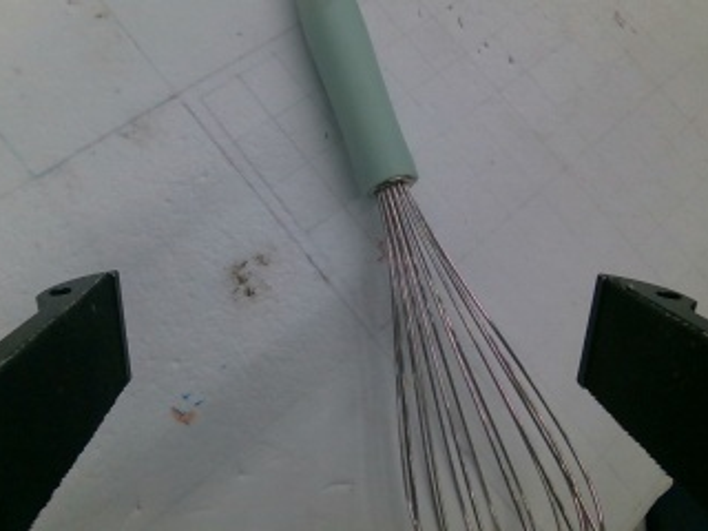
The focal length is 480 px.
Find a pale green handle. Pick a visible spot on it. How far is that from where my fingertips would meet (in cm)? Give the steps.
Where the fingertips would meet: at (346, 297), depth ≈ 11.4 cm
Pale green handle: at (352, 82), depth ≈ 18.5 cm
Ahead = object depth - fingertip depth = 18.5 - 11.4 = 7.1 cm
Right of the fingertips ≈ 0.9 cm
Down from the fingertips ≈ -7.8 cm
Straight-line distance = √(ahead² + right² + down²) = √(7.1² + 0.9² + (-7.8)²) = 10.6 cm
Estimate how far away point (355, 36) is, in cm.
19.1
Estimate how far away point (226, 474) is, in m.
0.163
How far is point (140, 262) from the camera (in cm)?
17.5
